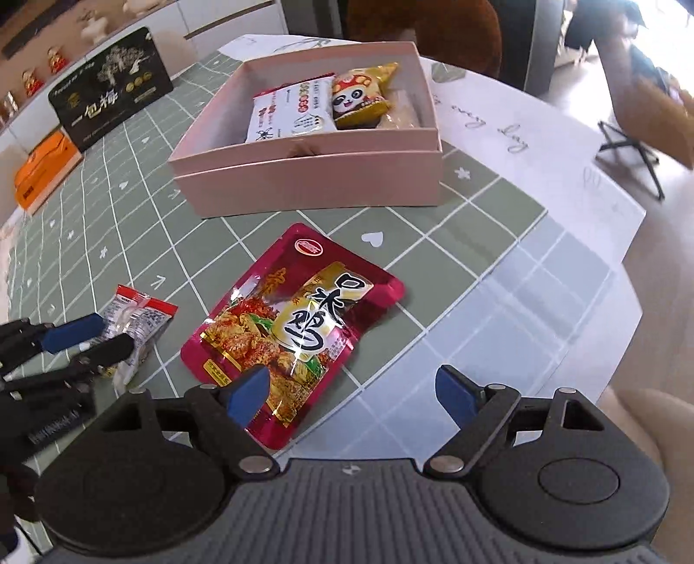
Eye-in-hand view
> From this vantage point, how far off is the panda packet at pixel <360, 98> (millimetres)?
Looks like 247 millimetres.
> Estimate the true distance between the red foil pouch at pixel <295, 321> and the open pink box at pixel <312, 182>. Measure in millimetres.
It's about 99 millimetres.
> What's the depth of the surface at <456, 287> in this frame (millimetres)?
About 195 millimetres.
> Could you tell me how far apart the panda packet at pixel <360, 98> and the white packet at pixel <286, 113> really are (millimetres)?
66 millimetres or so.
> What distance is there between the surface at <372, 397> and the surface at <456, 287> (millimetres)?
85 millimetres
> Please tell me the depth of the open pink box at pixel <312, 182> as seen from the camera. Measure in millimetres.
Somewhere near 214 millimetres.
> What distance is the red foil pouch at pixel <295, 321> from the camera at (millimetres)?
I'd say 178 millimetres.
